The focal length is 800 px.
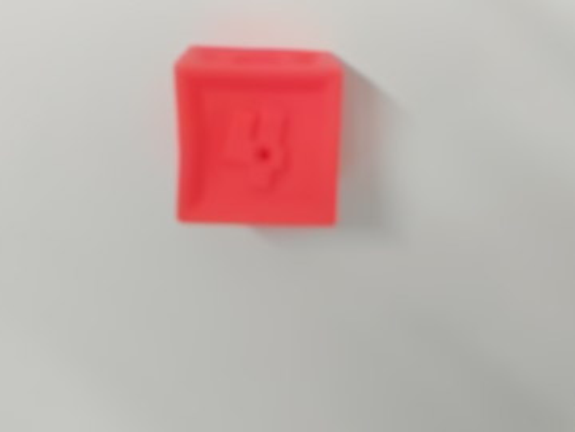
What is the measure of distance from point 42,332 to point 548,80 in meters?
0.223

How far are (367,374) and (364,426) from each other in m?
0.025

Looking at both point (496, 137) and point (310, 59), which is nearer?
point (310, 59)

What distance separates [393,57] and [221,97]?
3.02 inches

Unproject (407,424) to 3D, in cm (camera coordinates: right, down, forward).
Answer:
(5.1, 8.9, 34.6)

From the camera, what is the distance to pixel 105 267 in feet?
1.055

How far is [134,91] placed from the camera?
11.83 inches

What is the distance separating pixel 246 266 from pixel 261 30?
0.305ft

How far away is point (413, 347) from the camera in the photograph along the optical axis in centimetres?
33.5

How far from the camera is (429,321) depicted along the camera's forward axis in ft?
1.086

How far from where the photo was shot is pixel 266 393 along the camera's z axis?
34.0 cm

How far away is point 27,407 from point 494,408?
0.643ft

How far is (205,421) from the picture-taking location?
0.343m

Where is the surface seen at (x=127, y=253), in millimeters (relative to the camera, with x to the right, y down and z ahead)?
(-64, 15, 320)

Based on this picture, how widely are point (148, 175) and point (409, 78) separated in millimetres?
106

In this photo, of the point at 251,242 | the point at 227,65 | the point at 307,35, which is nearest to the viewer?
the point at 227,65

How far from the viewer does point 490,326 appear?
332 millimetres

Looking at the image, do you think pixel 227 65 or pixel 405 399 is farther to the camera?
pixel 405 399

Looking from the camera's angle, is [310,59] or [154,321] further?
[154,321]

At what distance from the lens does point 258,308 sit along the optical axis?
328 millimetres

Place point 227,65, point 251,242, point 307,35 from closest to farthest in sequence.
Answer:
1. point 227,65
2. point 307,35
3. point 251,242

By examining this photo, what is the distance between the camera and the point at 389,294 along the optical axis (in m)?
0.327

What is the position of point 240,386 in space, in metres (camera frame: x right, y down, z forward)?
(-0.020, 0.071, 0.338)
